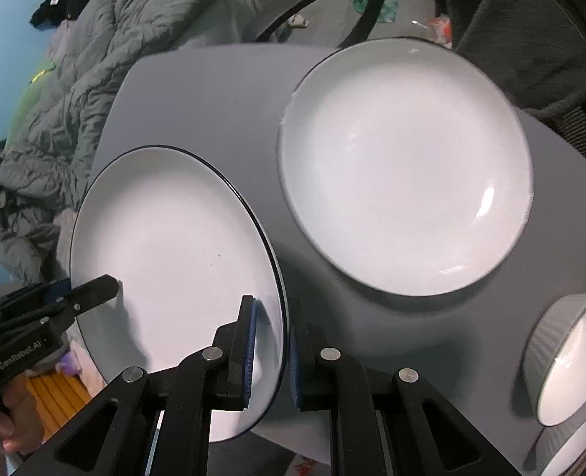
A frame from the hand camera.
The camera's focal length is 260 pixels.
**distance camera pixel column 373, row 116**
Around 15.7 centimeters.

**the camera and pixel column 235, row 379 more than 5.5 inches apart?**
No.

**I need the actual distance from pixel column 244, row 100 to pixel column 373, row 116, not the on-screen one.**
Around 11.5 centimeters.

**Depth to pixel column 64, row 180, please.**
Around 63.7 centimeters.

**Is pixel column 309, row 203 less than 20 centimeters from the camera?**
Yes.

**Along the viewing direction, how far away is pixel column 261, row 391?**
Around 10.5 centimeters.

